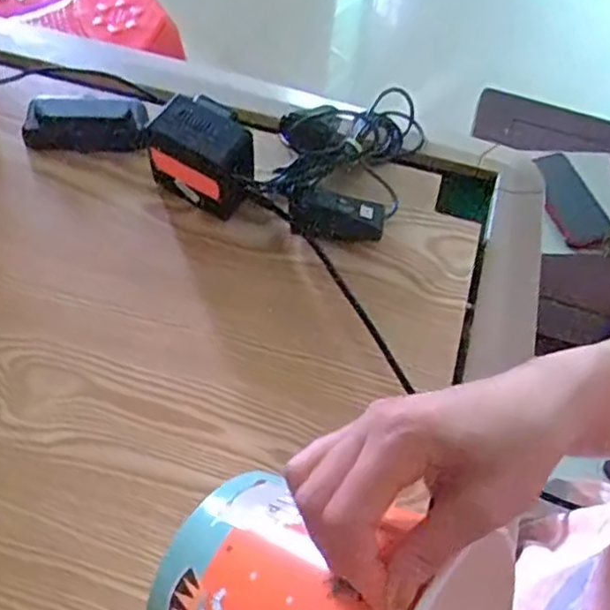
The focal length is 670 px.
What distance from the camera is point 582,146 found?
1.109 metres

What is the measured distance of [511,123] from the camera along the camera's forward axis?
1123 millimetres

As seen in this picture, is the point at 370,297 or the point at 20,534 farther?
the point at 370,297

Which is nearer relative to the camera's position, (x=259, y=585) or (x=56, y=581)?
(x=259, y=585)

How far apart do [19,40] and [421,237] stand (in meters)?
0.469

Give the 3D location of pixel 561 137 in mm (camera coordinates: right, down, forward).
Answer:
(410, -268, 1115)

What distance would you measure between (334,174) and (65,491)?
1.088ft

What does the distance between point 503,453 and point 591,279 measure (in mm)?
802

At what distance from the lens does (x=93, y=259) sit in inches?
21.59

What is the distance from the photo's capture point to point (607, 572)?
0.328 meters

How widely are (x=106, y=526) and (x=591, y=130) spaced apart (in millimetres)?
994

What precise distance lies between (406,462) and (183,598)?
139 millimetres

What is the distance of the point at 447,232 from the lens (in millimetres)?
582

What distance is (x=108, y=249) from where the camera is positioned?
1.816 feet

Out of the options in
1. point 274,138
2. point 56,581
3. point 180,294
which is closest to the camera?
point 56,581

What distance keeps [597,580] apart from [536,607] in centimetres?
6.1

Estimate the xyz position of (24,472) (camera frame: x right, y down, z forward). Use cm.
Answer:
(-19.7, 11.8, 45.9)

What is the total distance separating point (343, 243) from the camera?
56.7 cm

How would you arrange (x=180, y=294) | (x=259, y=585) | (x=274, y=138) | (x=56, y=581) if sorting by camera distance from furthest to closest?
(x=274, y=138) → (x=180, y=294) → (x=56, y=581) → (x=259, y=585)

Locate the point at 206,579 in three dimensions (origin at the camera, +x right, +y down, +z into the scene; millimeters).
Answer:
(-47, 130, 311)

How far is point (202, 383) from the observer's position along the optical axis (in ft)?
1.643

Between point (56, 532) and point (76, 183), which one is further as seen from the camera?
point (76, 183)

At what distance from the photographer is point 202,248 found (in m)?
0.559
